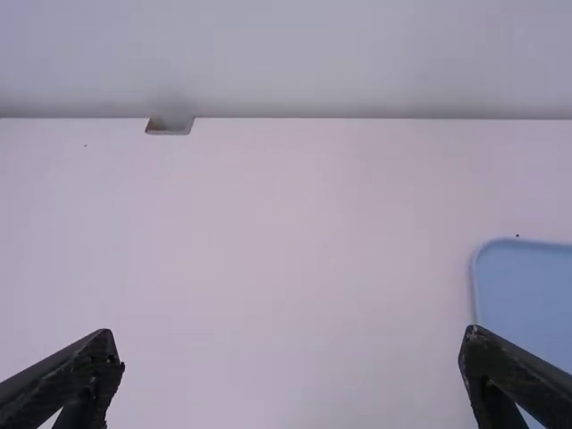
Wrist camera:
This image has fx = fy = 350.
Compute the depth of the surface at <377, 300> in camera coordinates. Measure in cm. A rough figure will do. Approx. 33 centimetres.
